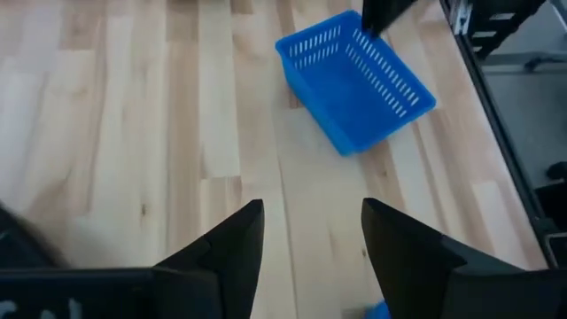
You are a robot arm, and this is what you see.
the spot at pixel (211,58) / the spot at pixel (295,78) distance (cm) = 12.3
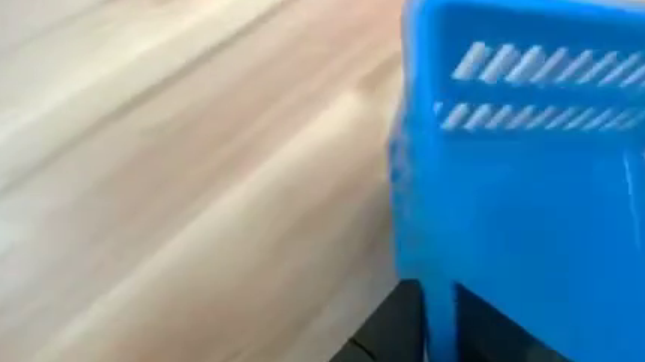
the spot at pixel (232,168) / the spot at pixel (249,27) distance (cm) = 4.5
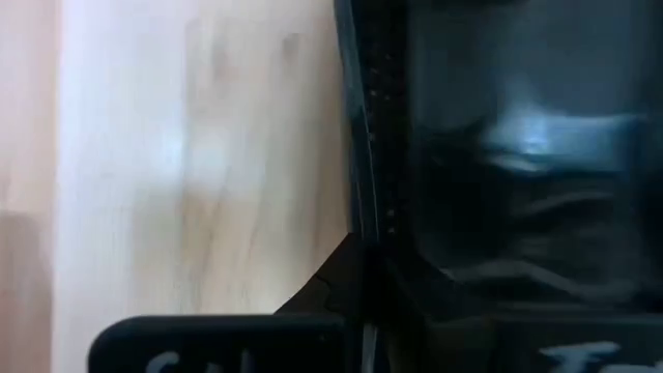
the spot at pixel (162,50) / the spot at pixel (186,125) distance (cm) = 2.9
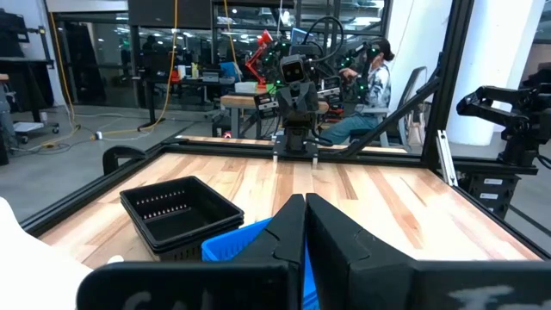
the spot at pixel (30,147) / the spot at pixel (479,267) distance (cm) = 428.8
